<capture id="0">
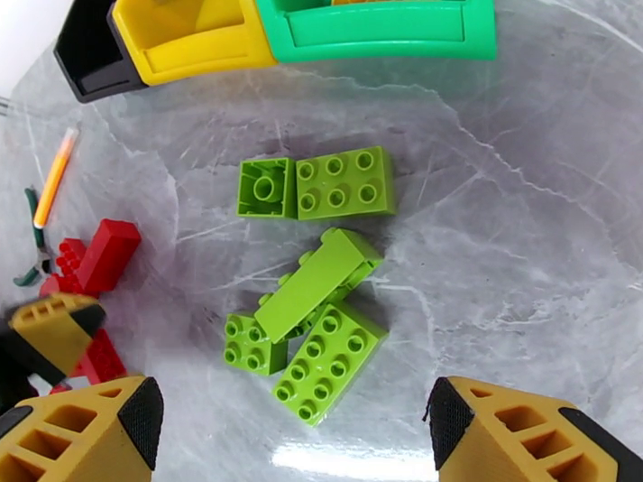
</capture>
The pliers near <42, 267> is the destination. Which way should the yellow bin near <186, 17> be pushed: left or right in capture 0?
Left

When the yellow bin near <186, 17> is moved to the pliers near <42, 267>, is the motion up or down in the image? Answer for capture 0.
Down

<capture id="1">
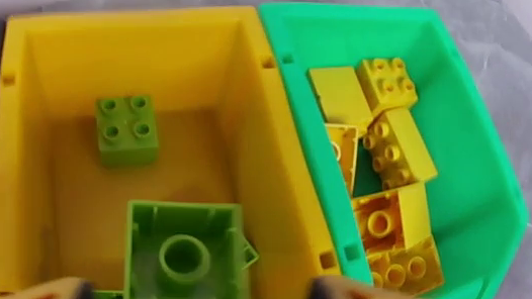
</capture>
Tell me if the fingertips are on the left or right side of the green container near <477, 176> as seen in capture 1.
Left

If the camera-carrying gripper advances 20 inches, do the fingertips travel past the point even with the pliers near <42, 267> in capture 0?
Yes

